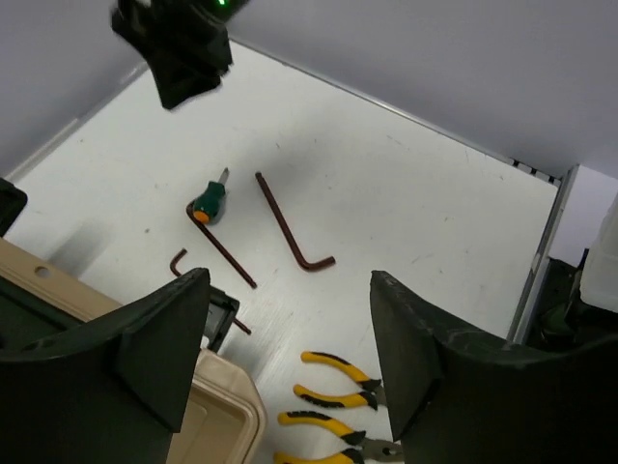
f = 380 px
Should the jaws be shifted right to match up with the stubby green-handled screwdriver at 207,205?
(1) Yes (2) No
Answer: (2)
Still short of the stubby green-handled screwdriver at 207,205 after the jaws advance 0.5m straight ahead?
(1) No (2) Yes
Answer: (1)
